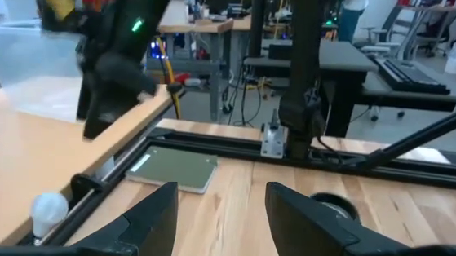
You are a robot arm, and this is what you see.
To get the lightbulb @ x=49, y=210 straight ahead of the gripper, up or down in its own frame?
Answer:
down
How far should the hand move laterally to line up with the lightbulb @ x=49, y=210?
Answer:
left: 10.2 in
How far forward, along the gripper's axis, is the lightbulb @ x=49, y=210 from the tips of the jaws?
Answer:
10.7 in
